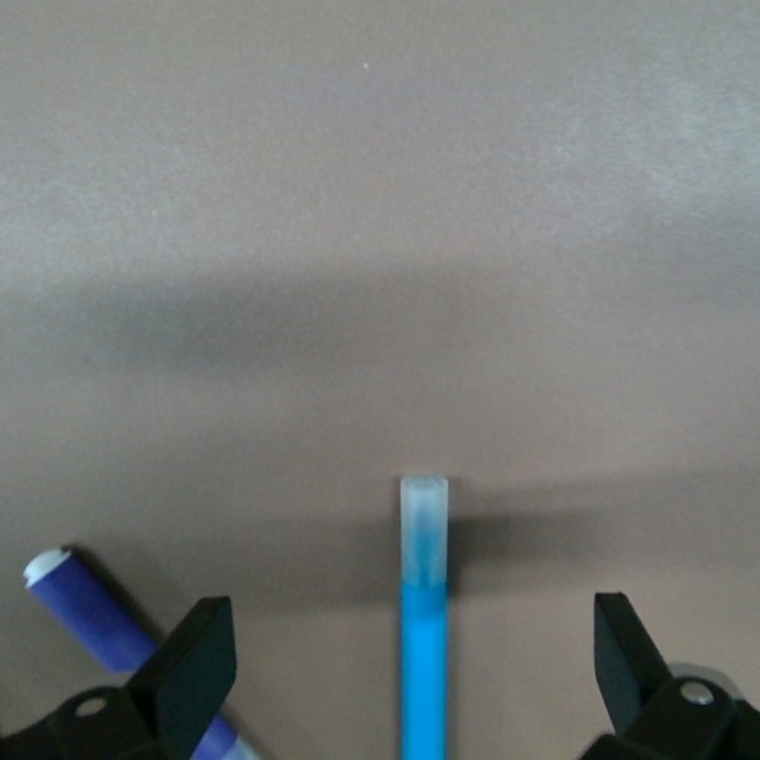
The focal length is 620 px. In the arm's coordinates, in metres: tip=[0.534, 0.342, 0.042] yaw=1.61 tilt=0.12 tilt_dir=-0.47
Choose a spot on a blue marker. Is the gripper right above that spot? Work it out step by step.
Blue marker: at (425, 494)
Going straight down, the gripper lands at: (425, 551)
Gap right in the picture: about 0.000 m
Gap up in the picture: about 0.018 m
Picture right, in the arm's axes = (cos(yaw), sin(yaw)) = (cos(1.61), sin(1.61)) = (-0.039, 0.999)
Picture up, in the arm's axes = (-sin(yaw), cos(yaw)) = (-0.999, -0.039)
Move = gap right * picture right + gap up * picture up = 0.000 * (-0.039, 0.999) + 0.018 * (-0.999, -0.039) = (-0.018, -0.001) m
Target = tip + move = (0.534, 0.342) + (-0.018, -0.001) = (0.516, 0.341) m
Length of the move = sqrt((-0.018)^2 + (-0.001)^2) = 0.018 m
Lined up (within 0.02 m)? 0.018 < 0.02, so yes
